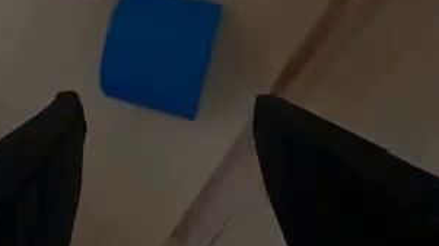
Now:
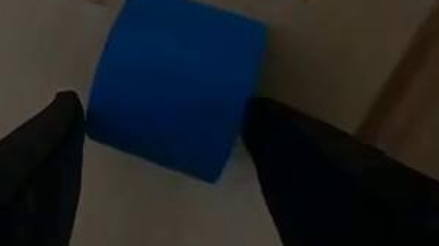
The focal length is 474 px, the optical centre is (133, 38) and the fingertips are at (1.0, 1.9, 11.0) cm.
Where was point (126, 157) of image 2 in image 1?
[126, 106]
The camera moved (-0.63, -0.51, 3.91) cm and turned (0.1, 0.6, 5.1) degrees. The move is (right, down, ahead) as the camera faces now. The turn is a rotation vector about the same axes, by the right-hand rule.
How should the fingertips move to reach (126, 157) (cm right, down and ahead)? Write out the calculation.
Match in image 1: (126, 106)
Lens distortion: small
Without the rotation = (126, 106) rotated by (-0.1, -0.6, -5.1) degrees = (127, 107)
Disparity in y = 107 - 157 = -50 px
Pixels from centre = 107 - 38 = 69 px
Depth = (focal length * move down - pixels from centre * move ahead) / disparity = (474 * (-0.51) - 69 * 3.91) / (-50) = (-241.74 - 269.79) / (-50) = -511.53 / (-50) = 10.2 cm
Right of the camera = (x - centre x) * depth / focal length = (126 - 133) * 10.2 / 474 = -0.2 cm
Down from the camera = (y - centre y) * depth / focal length = (157 - 38) * 10.2 / 474 = 2.6 cm
From the fingertips = (right, down, depth) - fingertips = (-0.2, 2.6, 10.2) - (1.0, 1.9, 11.0) = (-1.2, 0.7, -0.8) cm
Between the fingers? yes
